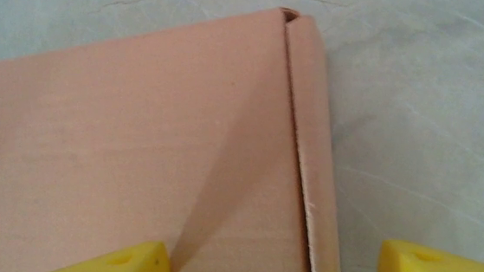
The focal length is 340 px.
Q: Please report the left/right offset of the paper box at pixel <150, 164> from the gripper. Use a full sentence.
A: The side offset from the fingertips to the paper box at pixel <150, 164> works out to 0.036 meters left.
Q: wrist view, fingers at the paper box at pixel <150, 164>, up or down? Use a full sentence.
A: For pointing at the paper box at pixel <150, 164>, the required shift in the wrist image is up.
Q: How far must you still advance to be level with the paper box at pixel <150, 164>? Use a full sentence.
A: Projected onto the approach axis, the distance from the fingertips to the paper box at pixel <150, 164> comes to 0.017 meters.
